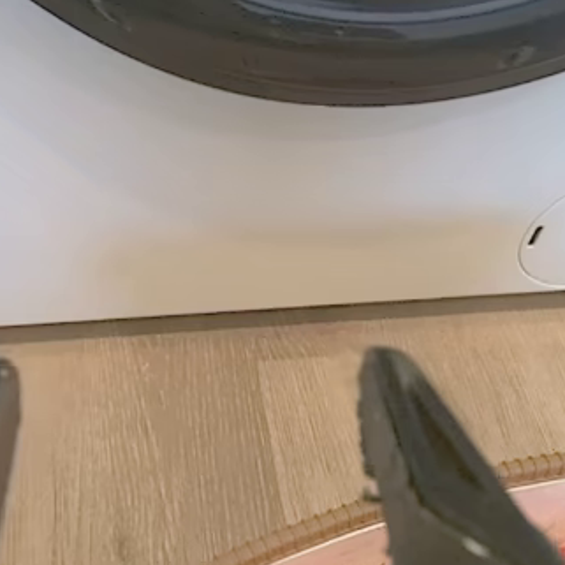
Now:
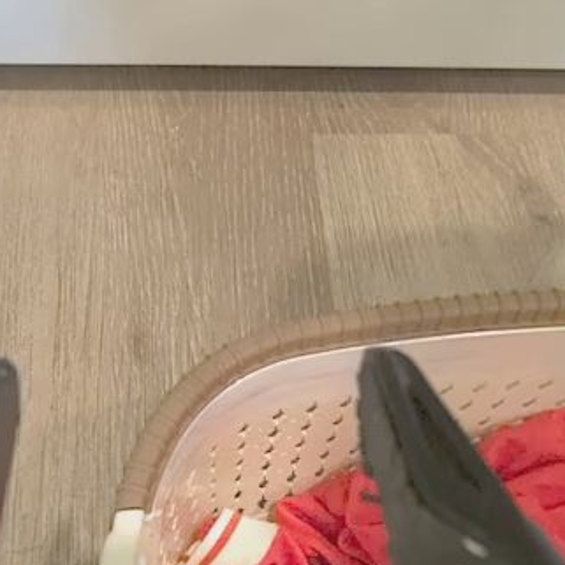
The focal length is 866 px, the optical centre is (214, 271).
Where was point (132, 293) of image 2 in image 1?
[115, 505]
